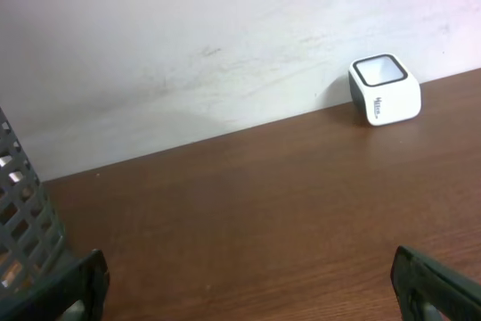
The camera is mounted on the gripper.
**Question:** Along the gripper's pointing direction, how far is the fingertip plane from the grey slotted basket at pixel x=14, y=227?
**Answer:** 17.3 centimetres or so.

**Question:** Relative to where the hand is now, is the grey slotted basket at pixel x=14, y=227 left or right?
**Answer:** Left for the grey slotted basket at pixel x=14, y=227.

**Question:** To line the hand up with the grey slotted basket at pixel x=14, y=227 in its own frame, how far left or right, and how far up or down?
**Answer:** The gripper should go 25.4 centimetres to the left and 12.7 centimetres down.

